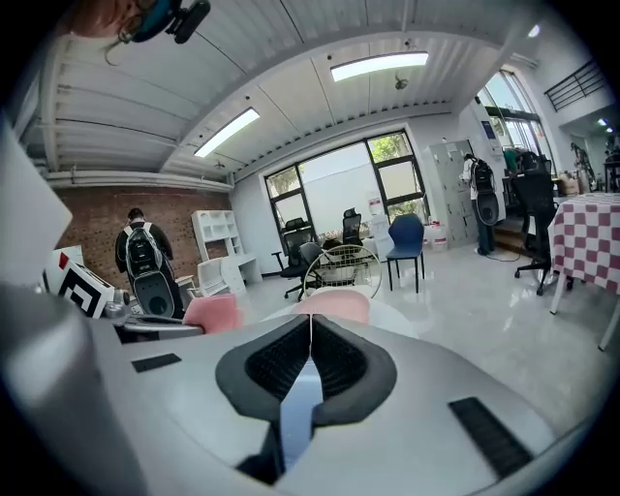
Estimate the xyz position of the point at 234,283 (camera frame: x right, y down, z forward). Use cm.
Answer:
(-149.0, 79.1, 259.4)

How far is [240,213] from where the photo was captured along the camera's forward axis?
3.56 meters

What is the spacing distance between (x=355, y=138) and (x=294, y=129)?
124.1 cm

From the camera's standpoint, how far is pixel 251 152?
278.4cm

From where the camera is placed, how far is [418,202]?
262.4 centimetres

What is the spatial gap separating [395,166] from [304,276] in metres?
2.87

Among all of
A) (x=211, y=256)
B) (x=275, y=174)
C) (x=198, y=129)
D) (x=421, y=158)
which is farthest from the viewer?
(x=275, y=174)

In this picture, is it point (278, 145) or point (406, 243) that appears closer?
point (406, 243)

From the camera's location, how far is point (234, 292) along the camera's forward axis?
8.295 feet

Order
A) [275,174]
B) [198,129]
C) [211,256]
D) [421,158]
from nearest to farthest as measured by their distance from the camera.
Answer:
[198,129]
[421,158]
[211,256]
[275,174]

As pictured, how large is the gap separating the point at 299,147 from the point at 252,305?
10.386ft

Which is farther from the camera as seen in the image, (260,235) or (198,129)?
(260,235)

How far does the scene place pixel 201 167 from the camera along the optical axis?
100.20 inches

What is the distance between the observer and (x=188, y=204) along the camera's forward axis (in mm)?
2526

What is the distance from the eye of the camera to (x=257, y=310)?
193.9 cm

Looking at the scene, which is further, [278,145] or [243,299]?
[278,145]

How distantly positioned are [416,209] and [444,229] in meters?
0.85

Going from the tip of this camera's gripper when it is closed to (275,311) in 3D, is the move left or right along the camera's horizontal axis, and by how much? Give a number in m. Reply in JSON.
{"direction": "left", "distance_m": 0.479}

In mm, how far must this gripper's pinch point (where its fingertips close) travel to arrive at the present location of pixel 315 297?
431

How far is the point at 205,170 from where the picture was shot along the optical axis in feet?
8.92

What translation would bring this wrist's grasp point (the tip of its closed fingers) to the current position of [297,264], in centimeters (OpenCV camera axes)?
(-22.2, 30.9, 223.3)

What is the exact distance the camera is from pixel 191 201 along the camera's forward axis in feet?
8.51

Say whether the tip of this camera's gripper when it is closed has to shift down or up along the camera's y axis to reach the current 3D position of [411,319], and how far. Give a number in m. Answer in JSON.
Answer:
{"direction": "down", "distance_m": 0.609}

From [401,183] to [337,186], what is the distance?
137.1 cm

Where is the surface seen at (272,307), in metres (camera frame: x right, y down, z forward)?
(-0.557, 0.923, 1.942)

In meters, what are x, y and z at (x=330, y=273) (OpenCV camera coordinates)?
(0.199, 0.332, 1.531)

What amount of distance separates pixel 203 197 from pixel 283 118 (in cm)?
243.2
